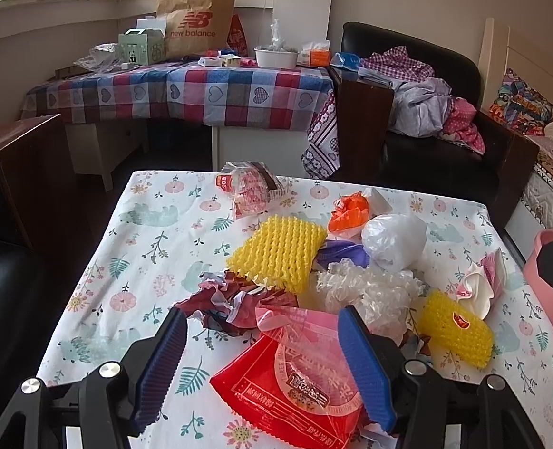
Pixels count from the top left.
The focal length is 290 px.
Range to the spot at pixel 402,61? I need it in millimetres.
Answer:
The spot at pixel 402,61 sits about 1151 mm away.
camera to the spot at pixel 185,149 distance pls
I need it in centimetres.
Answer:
The depth is 154 cm.
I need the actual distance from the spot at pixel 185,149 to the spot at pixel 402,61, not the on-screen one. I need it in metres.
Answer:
About 1.23 m.
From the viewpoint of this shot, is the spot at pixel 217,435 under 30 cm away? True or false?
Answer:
true
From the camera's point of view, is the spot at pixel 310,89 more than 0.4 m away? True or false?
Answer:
true
